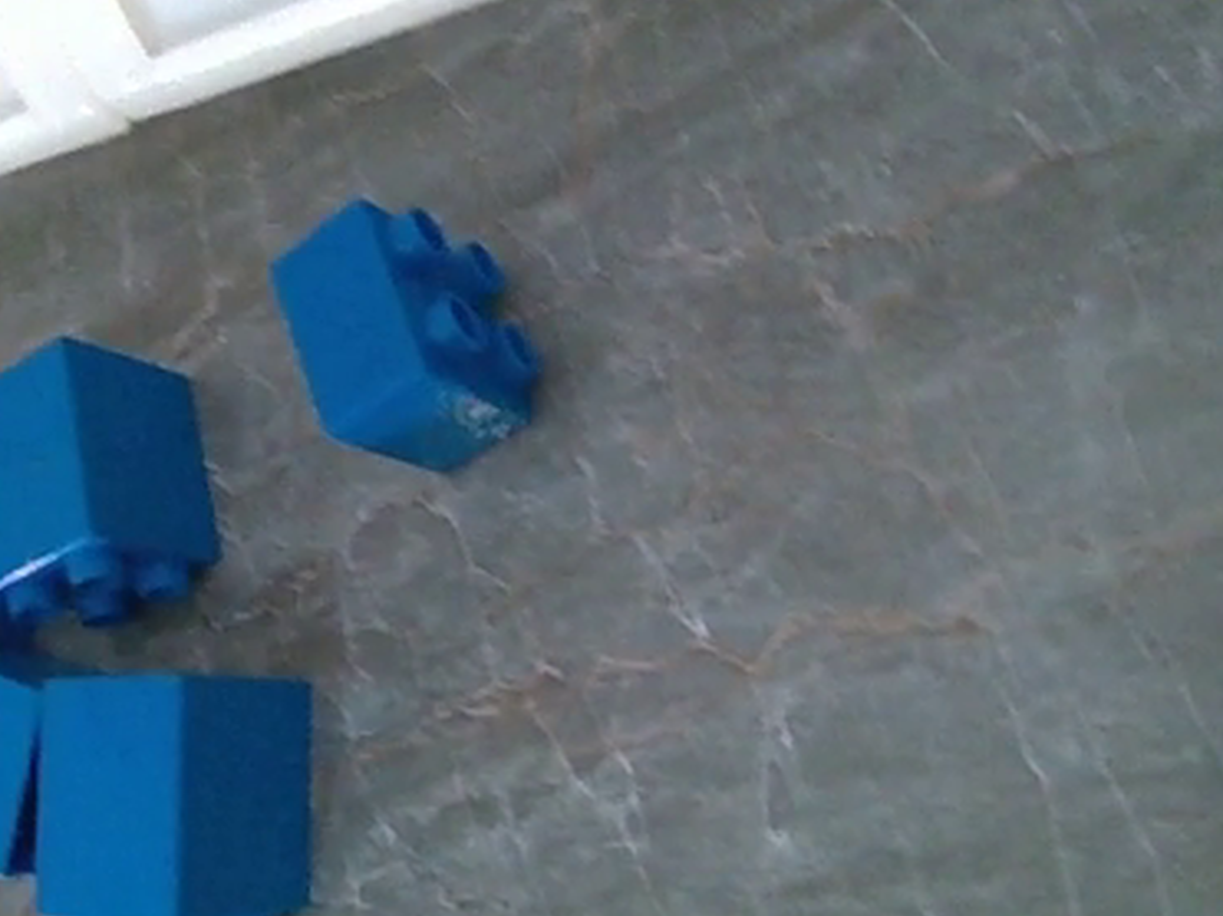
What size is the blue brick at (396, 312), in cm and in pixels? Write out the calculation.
Actual size ~ 4.3 cm
Edge pixels: (352, 207), (461, 465)
Size in the image = sqrt((461 - 352)**2 + (465 - 207)**2) = 280 px
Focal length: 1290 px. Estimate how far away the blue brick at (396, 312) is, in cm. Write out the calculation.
Distance = focal length * actual size / size in the image = 1290 * 4.3 / 280 = 19.8 cm
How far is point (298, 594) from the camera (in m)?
0.227
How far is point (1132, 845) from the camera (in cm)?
15.1
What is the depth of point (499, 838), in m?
0.198
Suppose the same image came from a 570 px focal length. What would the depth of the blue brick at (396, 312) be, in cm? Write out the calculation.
Distance = focal length * actual size / size in the image = 570 * 4.3 / 280 = 8.8 cm
